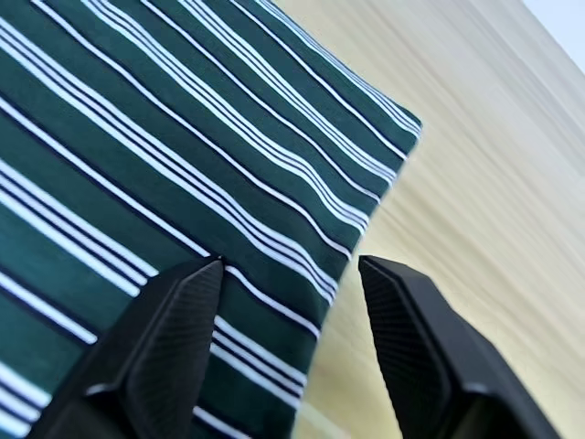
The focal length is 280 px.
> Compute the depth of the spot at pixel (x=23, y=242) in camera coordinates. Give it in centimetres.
8
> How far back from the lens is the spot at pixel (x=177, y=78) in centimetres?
12
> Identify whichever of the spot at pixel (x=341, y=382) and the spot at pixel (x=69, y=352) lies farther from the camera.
spot at pixel (x=341, y=382)
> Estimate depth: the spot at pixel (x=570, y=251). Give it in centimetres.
21
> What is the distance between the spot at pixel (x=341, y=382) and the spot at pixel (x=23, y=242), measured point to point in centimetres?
11
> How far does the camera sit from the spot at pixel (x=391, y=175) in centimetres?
15
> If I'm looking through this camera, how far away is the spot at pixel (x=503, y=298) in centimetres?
16
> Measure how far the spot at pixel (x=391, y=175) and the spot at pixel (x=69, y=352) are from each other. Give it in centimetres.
15
